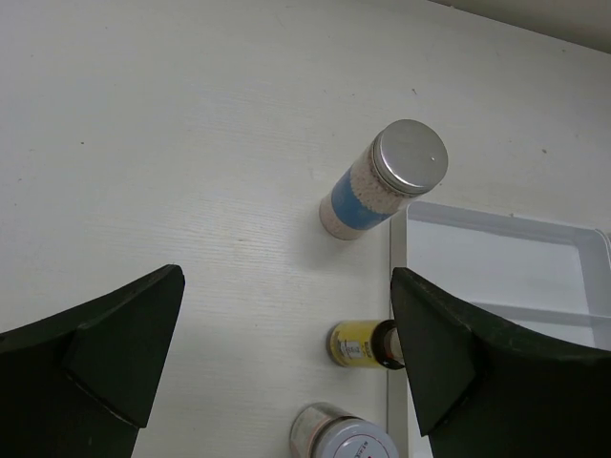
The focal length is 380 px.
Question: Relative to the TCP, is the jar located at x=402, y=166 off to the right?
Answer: Yep.

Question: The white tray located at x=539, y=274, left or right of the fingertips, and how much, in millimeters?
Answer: That's 298 mm right.

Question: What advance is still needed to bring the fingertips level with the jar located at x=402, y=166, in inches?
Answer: Roughly 5.1 in ahead of the tips.

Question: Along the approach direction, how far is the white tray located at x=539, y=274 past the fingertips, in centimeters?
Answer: The white tray located at x=539, y=274 is 16.7 cm ahead.

